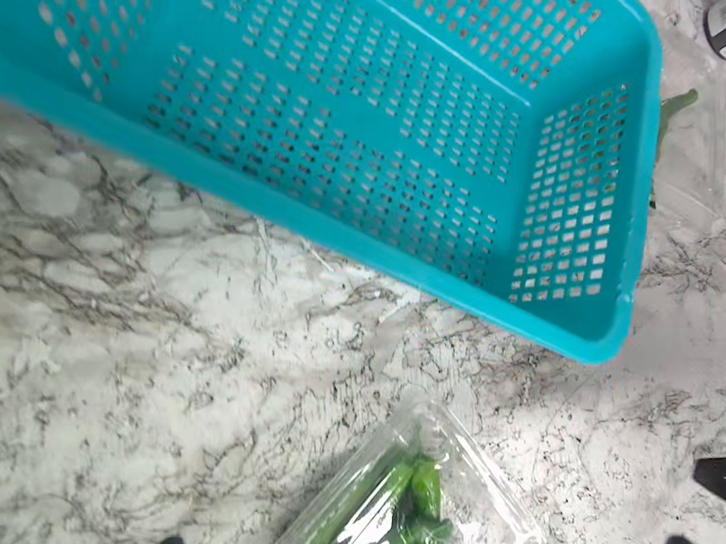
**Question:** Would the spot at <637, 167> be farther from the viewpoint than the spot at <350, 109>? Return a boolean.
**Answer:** false

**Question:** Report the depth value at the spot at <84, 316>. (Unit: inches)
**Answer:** 10.5

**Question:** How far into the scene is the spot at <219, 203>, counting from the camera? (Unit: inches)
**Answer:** 11.9

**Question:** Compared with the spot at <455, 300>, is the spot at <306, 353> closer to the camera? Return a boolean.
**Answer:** false

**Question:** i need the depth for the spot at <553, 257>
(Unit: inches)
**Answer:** 12.8

